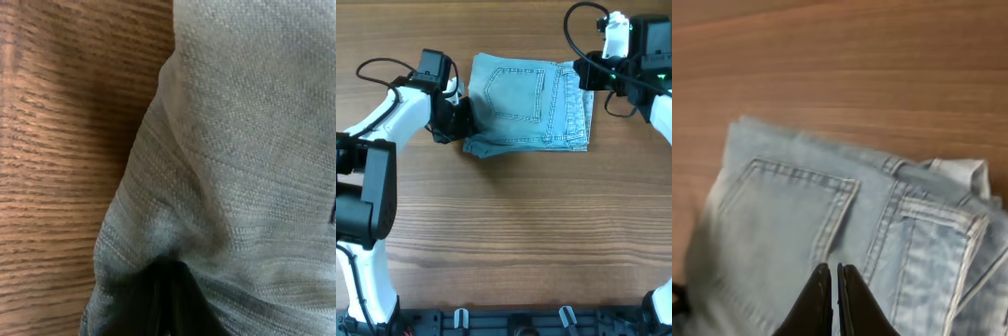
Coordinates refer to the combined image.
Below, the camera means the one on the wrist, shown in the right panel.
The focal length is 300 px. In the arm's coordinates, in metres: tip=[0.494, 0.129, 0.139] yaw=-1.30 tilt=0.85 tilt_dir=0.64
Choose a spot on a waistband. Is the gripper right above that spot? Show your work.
Waistband: at (926, 185)
Going straight down, the gripper lands at: (908, 278)
Error right in the picture ≈ 0.015 m
Error up in the picture ≈ 0.062 m
Picture right, in the arm's axes = (cos(yaw), sin(yaw)) = (cos(-1.30), sin(-1.30)) = (0.267, -0.964)
Picture up, in the arm's axes = (-sin(yaw), cos(yaw)) = (0.964, 0.267)
Move = error right × picture right + error up × picture up = 0.015 × (0.267, -0.964) + 0.062 × (0.964, 0.267) = (0.064, 0.002) m
Target = tip + move = (0.494, 0.129) + (0.064, 0.002) = (0.558, 0.131) m
Length of the move = √(0.064² + 0.002²) = 0.064 m
Lined up (within 0.02 m)? 0.064 ≥ 0.02, so no
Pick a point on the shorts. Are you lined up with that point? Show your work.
Shorts: at (787, 224)
Going straight down, the gripper lands at: (908, 278)
Error right in the picture ≈ -0.106 m
Error up in the picture ≈ 0.043 m
Picture right, in the arm's axes = (cos(yaw), sin(yaw)) = (cos(-1.30), sin(-1.30)) = (0.267, -0.964)
Picture up, in the arm's axes = (-sin(yaw), cos(yaw)) = (0.964, 0.267)
Move = error right × picture right + error up × picture up = -0.106 × (0.267, -0.964) + 0.043 × (0.964, 0.267) = (0.013, 0.114) m
Target = tip + move = (0.494, 0.129) + (0.013, 0.114) = (0.507, 0.243) m
Length of the move = √(0.013² + 0.114²) = 0.115 m
Lined up (within 0.02 m)? 0.115 ≥ 0.02, so no
